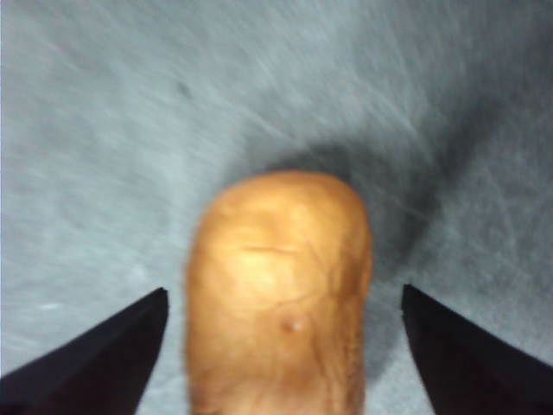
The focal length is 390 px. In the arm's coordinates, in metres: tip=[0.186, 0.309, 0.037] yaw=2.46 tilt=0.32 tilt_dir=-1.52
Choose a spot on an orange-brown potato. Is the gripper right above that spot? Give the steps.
Orange-brown potato: pixel (279, 267)
Spot straight below the gripper: (286, 299)
Gap right in the image ≈ 0.004 m
Gap up in the image ≈ 0.022 m
Image right, in the arm's axes = (cos(yaw), sin(yaw)) = (cos(2.46), sin(2.46)) = (-0.777, 0.630)
Image up, in the arm's axes = (-sin(yaw), cos(yaw)) = (-0.630, -0.777)
Move = gap right × image right + gap up × image up = 0.004 × (-0.777, 0.630) + 0.022 × (-0.630, -0.777) = (-0.017, -0.015) m
Target = tip + move = (0.186, 0.309) + (-0.017, -0.015) = (0.169, 0.294) m
Distance to move = √((-0.017)² + (-0.015)²) = 0.023 m
Lined up (within 0.02 m)? 0.023 ≥ 0.02, so no
